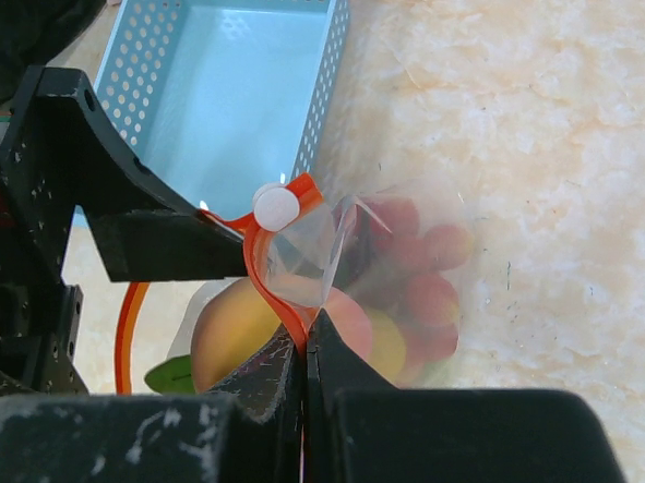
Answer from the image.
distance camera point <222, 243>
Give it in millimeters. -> 195 mm
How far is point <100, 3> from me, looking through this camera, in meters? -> 0.516 m
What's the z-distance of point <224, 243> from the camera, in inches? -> 7.7 in
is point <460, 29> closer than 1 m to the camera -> yes
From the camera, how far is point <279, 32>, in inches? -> 18.2 in
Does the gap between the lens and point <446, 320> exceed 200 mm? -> yes
